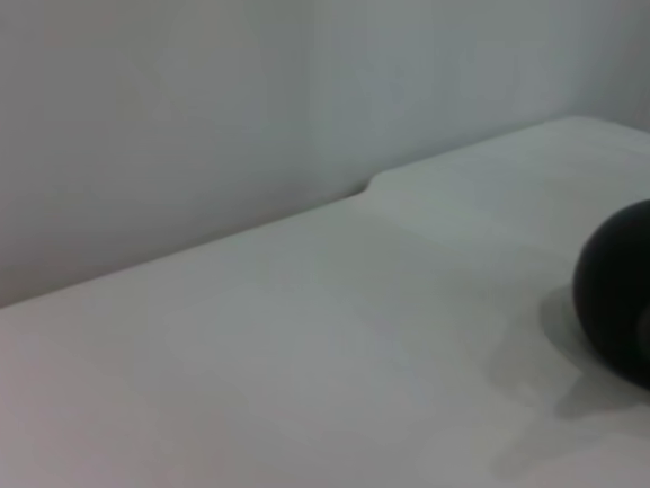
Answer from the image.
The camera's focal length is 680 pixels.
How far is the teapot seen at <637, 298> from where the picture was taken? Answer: around 35 cm
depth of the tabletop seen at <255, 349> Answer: around 39 cm
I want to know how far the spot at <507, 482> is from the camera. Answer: around 31 cm
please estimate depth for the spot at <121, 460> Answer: around 31 cm
